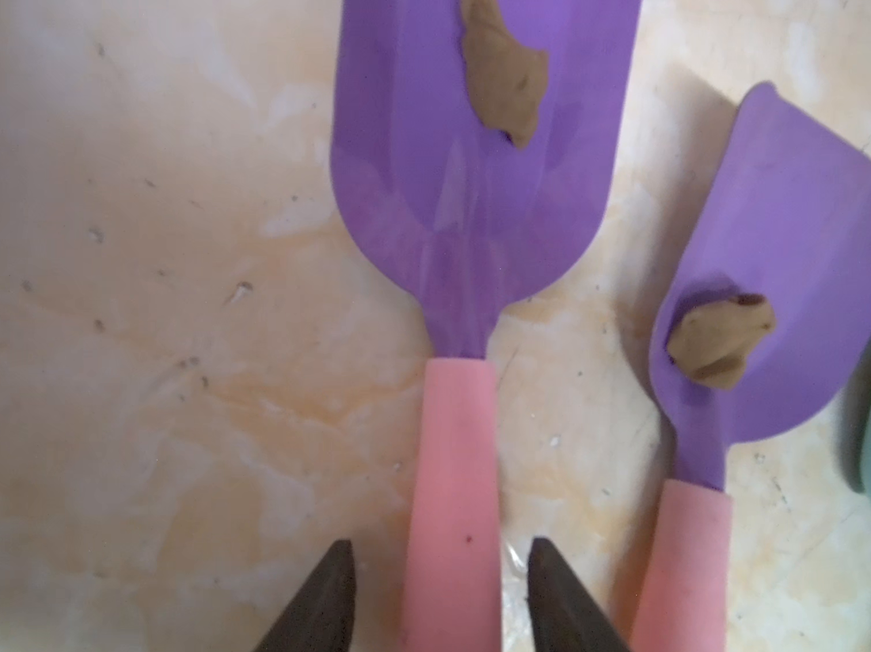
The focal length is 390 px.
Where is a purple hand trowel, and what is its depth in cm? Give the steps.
Pixel: (811, 228)
Edge pixels: (638, 605), (845, 142)
Size in pixels = √((845 - 638)² + (605 - 142)²) = 507 px
Real size ≈ 13.7 cm
Distance = focal length × real size / size in pixels = 390 × 13.7 / 507 = 10.5 cm
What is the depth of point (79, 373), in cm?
8.6
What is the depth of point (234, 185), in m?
0.09
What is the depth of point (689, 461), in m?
0.11
